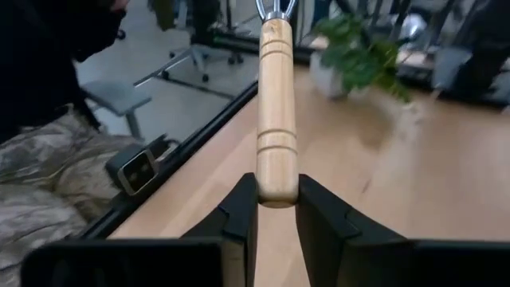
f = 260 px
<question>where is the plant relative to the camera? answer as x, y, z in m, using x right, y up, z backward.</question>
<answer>0.164, 0.114, -0.380</answer>
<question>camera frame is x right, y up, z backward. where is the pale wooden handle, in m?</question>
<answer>0.009, -0.002, -0.100</answer>
